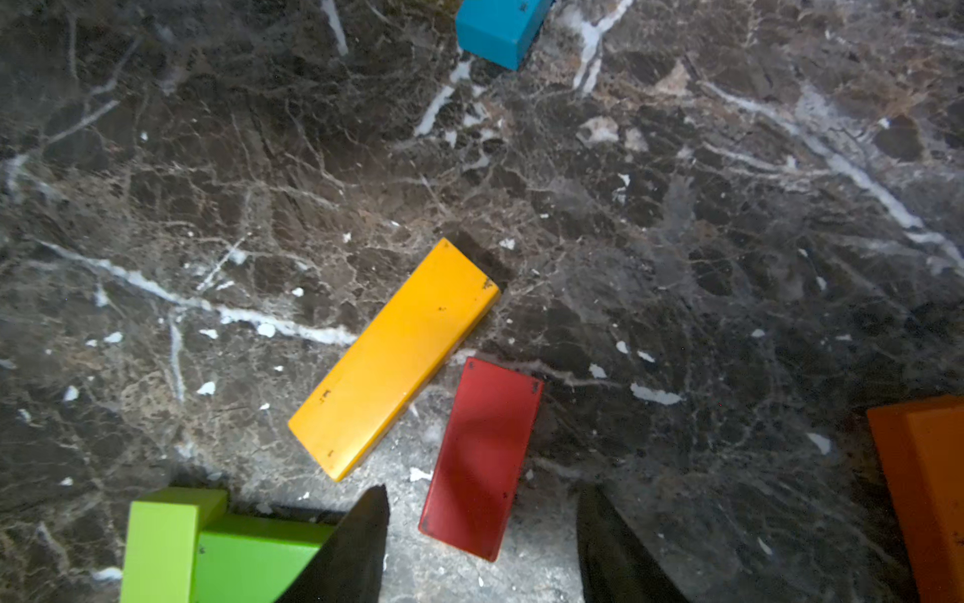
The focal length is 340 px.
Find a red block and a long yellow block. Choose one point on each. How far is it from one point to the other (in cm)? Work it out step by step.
Red block: pixel (467, 509), depth ≈ 11.8 cm
Long yellow block: pixel (447, 296), depth ≈ 12.6 cm
Offset across the image ≈ 7.0 cm
Depth offset = 12.6 - 11.8 = 0.8 cm
Total distance = √(offset across the image² + depth offset²) = √(7.0² + 0.8²) = 7.0 cm
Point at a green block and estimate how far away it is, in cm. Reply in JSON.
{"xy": [172, 513], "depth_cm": 13.0}
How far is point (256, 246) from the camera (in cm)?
15.4
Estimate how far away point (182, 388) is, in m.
0.151
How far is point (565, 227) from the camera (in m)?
0.140
